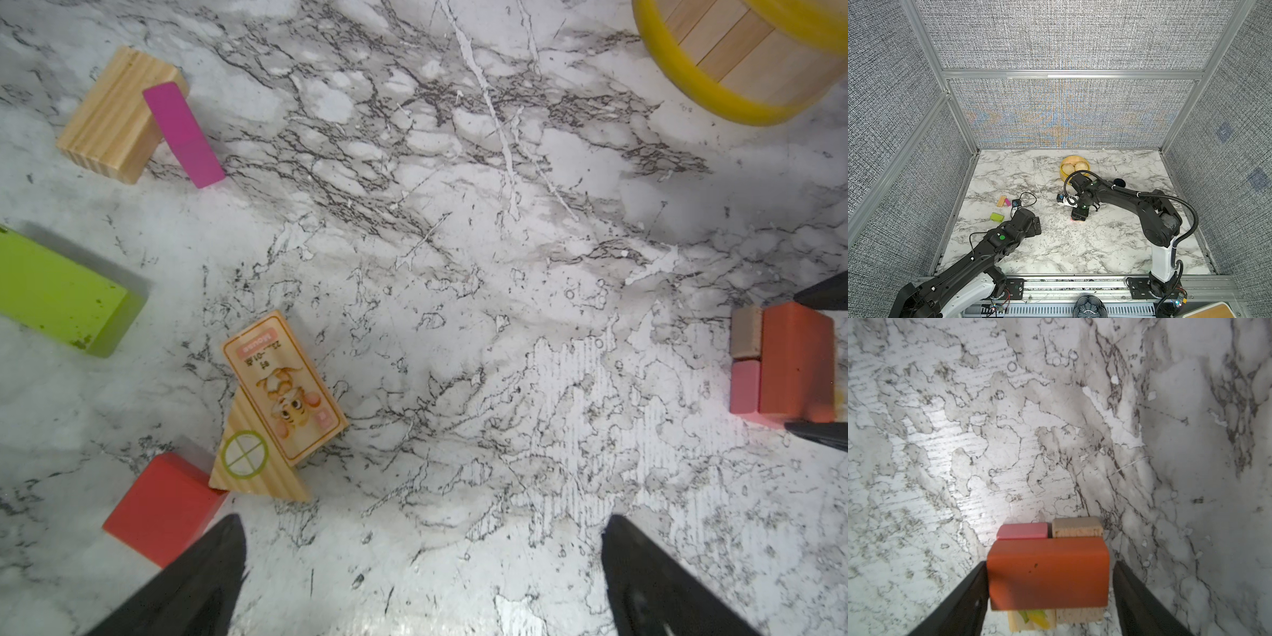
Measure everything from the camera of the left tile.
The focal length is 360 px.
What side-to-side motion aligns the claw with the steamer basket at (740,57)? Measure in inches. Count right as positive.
8.1
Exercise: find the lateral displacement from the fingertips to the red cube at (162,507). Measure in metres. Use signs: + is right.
-0.101
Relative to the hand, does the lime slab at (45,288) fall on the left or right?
left
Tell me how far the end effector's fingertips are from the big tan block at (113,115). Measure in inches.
8.7
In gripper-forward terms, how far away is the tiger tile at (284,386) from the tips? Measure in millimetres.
72
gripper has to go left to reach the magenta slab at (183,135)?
yes
